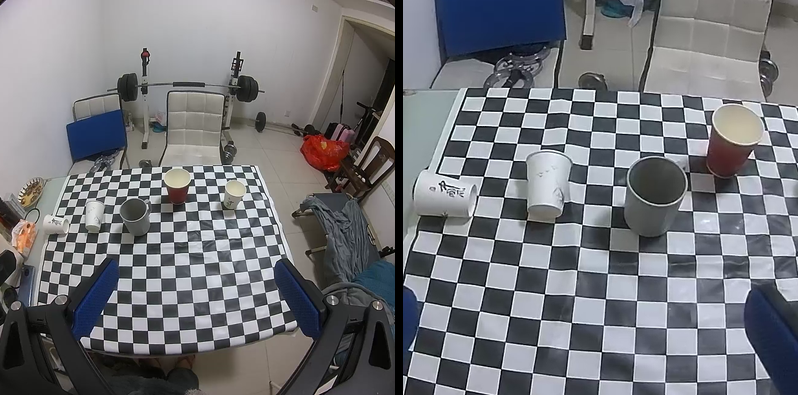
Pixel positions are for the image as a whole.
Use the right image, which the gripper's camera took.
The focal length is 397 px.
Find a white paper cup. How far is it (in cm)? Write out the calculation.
Pixel: (546, 183)
Edges: (548, 150), (548, 222)
Size in the image = 222 - 150 = 72 px
Real size ≈ 11.4 cm
Distance = focal length · real size / size in the image = 397 · 11.4 / 72 = 62.9 cm
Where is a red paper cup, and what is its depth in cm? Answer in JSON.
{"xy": [733, 142], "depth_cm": 58.8}
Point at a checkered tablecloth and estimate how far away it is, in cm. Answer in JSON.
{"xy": [641, 302], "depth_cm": 54.8}
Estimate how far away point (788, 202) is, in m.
0.64
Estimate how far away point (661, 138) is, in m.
0.73
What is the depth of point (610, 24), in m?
2.25
